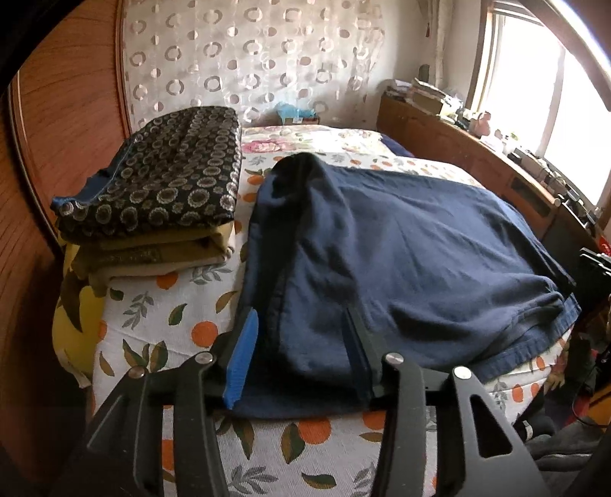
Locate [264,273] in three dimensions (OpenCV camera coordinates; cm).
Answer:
(-2.7, 1.3, 18.9)

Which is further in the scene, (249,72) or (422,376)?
(249,72)

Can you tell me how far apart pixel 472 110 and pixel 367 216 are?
2.122 m

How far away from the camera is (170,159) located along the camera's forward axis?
21.2cm

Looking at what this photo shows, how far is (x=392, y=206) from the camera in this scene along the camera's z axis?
25.1 cm

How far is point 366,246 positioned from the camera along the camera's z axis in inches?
7.87

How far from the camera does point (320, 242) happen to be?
0.193m

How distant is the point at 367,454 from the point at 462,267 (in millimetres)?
201

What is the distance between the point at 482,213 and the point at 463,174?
0.649 ft

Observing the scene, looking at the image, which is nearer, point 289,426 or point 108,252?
point 289,426

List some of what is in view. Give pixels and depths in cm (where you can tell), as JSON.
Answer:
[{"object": "bed", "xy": [153, 317], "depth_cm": 15.3}, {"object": "bright window", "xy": [573, 115]}, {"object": "folded navy-blue cotton garment", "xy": [401, 260], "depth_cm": 19.8}]

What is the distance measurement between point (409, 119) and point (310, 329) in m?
2.139

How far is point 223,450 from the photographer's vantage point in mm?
99

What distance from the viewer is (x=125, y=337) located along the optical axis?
0.137 metres

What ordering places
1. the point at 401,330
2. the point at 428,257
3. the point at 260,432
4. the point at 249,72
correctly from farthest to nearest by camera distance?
the point at 249,72
the point at 428,257
the point at 401,330
the point at 260,432

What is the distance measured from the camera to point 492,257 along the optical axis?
0.231 metres

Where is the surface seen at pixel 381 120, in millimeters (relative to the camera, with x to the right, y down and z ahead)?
(823, -1361, 1968)

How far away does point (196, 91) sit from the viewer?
1.424m
